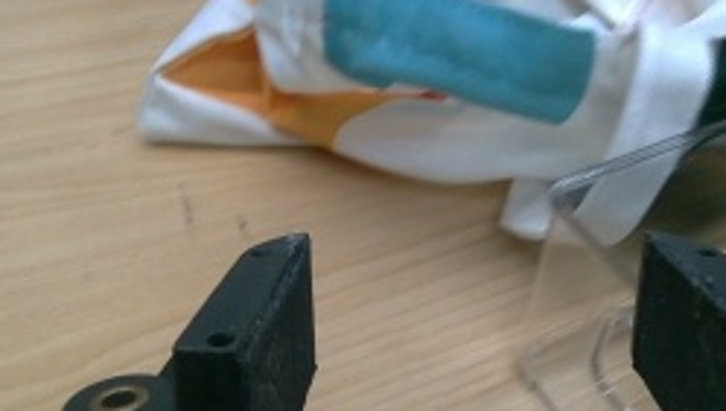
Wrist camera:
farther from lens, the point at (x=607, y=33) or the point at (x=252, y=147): The point at (x=252, y=147).
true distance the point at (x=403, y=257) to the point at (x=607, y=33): 4.5 inches.
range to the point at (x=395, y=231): 10.7 inches.
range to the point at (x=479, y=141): 9.6 inches.
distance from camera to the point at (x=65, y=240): 10.7 inches.
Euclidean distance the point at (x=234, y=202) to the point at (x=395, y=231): 2.9 inches.
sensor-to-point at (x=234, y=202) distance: 11.3 inches.
